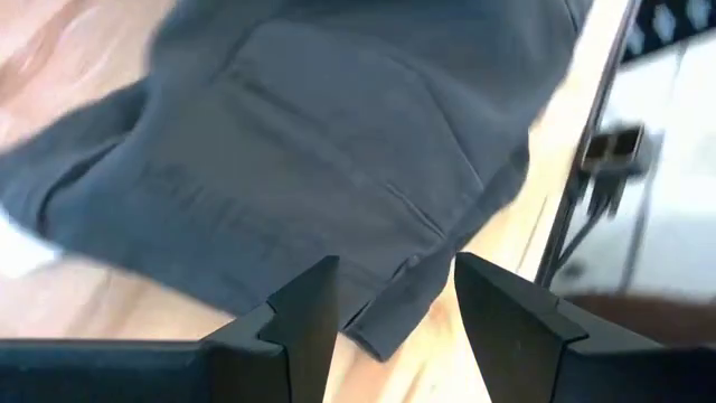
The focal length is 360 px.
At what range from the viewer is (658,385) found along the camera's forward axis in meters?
0.040

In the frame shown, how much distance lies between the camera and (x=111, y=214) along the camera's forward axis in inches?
5.61

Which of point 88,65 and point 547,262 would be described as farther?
point 547,262

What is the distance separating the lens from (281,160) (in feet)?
0.566

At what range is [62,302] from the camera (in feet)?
0.562

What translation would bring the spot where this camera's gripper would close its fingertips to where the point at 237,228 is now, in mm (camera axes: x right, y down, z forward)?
(-65, -8, 52)

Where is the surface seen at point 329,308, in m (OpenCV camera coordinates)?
(-0.007, 0.025, 0.088)

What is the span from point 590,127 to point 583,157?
4.8 centimetres

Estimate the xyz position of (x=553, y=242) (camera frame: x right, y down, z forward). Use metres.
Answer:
(0.181, 0.036, 0.338)

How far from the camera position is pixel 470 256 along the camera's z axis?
0.099 meters

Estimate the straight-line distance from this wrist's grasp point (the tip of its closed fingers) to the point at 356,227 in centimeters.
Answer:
8.0

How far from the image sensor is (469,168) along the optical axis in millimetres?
215

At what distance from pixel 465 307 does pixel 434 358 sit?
0.649 ft

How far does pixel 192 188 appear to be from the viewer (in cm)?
15.3

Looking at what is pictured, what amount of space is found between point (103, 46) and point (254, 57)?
87mm

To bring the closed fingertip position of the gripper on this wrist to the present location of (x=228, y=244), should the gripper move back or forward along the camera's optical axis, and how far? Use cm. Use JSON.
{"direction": "forward", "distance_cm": 5.1}

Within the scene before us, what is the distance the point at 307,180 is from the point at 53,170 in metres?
0.102

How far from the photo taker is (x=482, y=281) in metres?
0.084

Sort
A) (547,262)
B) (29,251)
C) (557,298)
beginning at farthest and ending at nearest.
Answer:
1. (547,262)
2. (29,251)
3. (557,298)

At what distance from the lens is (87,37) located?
0.597ft

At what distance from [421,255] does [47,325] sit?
0.618 feet

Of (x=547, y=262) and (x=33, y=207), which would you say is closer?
(x=33, y=207)

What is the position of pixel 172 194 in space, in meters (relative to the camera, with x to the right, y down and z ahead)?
(-0.078, -0.004, 0.150)

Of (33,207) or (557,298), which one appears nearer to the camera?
(557,298)

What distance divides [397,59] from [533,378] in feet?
0.555

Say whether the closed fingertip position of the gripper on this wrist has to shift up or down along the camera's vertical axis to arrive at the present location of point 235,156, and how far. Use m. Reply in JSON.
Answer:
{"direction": "up", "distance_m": 0.041}

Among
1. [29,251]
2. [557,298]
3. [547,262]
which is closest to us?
[557,298]
